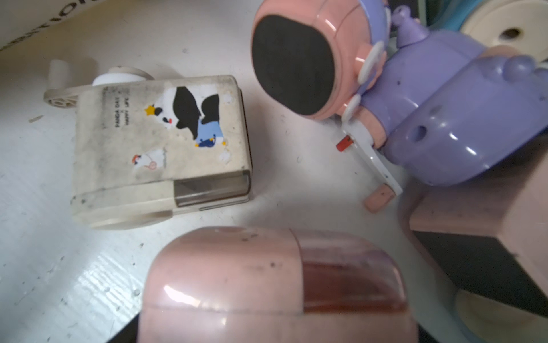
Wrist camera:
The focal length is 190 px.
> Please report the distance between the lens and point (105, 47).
About 14 cm from the camera.
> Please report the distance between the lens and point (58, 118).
About 13 cm from the camera.
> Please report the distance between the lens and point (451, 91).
About 10 cm from the camera.
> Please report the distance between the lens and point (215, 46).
About 15 cm from the camera.
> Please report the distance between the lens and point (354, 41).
About 9 cm from the camera.
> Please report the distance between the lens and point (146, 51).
About 15 cm from the camera.
